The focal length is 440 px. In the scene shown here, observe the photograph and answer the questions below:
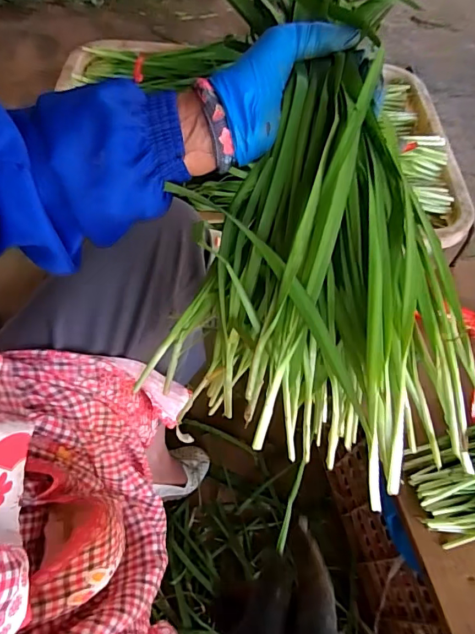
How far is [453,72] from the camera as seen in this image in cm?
155.2

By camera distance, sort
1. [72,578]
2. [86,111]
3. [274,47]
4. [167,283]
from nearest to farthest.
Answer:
[86,111] < [274,47] < [72,578] < [167,283]

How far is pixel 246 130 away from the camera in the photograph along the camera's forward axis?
0.288 meters

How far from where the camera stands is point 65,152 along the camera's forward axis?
272 millimetres

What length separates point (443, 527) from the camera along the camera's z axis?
1.532 feet

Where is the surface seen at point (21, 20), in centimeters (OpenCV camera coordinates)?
(-83.8, -114.5, 165.5)

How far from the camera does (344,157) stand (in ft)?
0.890

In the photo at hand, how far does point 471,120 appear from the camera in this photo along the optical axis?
1.408m

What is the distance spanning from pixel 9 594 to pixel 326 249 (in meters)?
0.252

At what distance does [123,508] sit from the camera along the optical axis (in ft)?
1.492

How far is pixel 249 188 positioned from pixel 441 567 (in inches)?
16.95

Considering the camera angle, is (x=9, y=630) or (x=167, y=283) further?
(x=167, y=283)

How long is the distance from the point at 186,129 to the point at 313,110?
0.085m

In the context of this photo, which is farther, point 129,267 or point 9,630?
point 129,267

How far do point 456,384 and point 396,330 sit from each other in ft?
0.227

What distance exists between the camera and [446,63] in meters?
1.596

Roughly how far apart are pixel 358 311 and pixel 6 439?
0.783 feet

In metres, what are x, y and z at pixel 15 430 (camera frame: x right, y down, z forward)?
(-0.142, 0.073, 0.270)

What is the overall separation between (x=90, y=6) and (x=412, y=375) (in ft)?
6.477

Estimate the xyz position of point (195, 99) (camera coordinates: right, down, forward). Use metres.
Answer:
(-0.029, -0.144, 0.289)

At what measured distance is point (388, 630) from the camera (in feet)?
2.099

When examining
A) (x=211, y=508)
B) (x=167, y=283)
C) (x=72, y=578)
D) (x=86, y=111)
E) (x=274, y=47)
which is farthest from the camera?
(x=211, y=508)

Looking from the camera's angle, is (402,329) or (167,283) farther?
(167,283)
